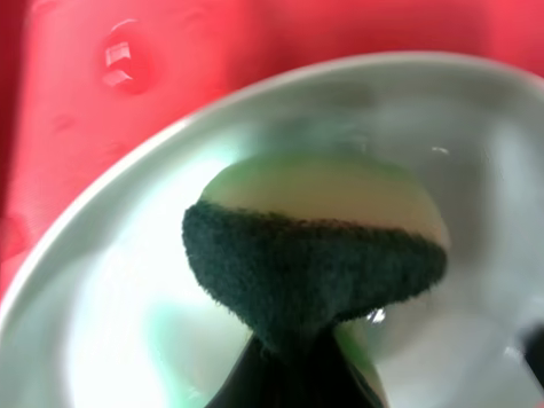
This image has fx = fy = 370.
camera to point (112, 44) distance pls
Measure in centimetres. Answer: About 8.5 cm.
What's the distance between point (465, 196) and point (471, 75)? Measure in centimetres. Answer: About 3.7 cm.
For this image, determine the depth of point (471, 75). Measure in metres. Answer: About 0.099 m.
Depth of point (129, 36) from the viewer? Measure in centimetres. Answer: About 8.5 cm.
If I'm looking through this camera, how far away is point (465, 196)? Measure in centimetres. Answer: About 11.5 cm.
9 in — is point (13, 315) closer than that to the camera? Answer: Yes.
